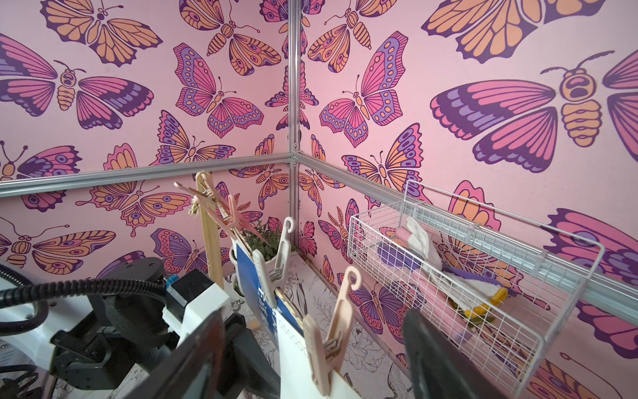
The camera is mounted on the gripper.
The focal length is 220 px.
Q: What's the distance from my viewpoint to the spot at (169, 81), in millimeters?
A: About 632 millimeters.
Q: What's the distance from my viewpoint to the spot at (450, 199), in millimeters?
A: About 437 millimeters.
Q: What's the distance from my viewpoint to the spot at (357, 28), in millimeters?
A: About 558 millimeters.
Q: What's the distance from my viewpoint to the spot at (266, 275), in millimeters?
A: About 191 millimeters.
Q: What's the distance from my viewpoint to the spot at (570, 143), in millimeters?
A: About 297 millimeters.
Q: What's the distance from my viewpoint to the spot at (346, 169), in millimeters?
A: About 673 millimeters.
